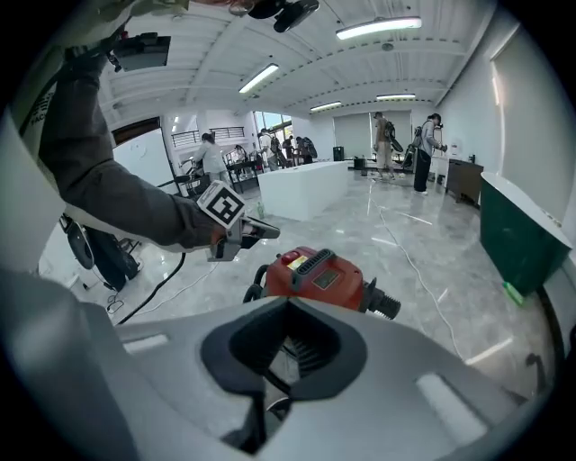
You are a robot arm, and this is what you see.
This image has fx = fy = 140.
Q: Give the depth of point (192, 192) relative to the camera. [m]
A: 3.18 m
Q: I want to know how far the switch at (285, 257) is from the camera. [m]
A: 0.39 m
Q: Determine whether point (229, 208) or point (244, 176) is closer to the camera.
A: Point (229, 208)
